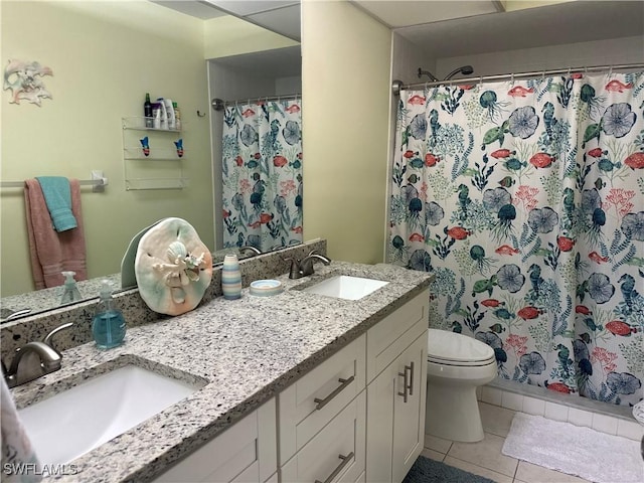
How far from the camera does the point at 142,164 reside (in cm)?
134

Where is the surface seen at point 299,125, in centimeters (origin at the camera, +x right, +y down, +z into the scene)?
(-10, -50, 200)

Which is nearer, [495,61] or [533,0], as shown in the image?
[533,0]

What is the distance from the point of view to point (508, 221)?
2492mm

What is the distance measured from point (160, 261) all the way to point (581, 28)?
2550 mm

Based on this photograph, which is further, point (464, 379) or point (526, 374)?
point (526, 374)

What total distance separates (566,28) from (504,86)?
0.54 m

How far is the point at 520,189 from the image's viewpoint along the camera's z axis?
96.3 inches

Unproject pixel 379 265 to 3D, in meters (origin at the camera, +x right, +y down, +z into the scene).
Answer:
(0.27, 0.11, 2.13)

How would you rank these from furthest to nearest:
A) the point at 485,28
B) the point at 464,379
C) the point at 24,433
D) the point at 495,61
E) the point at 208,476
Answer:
the point at 495,61 → the point at 485,28 → the point at 464,379 → the point at 208,476 → the point at 24,433

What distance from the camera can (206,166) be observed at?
5.17 ft

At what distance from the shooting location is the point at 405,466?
1.83 meters

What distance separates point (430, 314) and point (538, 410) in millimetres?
755

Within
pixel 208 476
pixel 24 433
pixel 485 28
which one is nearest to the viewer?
pixel 24 433

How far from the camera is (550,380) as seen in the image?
8.25 feet

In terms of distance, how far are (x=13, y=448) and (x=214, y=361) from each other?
0.47 metres

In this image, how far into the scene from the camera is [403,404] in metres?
1.75

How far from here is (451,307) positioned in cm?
273

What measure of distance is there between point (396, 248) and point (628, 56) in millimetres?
1748

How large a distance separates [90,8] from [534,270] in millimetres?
2295

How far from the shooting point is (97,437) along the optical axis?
1021 millimetres

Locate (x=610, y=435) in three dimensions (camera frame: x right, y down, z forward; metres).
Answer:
(1.41, 0.95, 2.25)

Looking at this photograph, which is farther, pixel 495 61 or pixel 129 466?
pixel 495 61
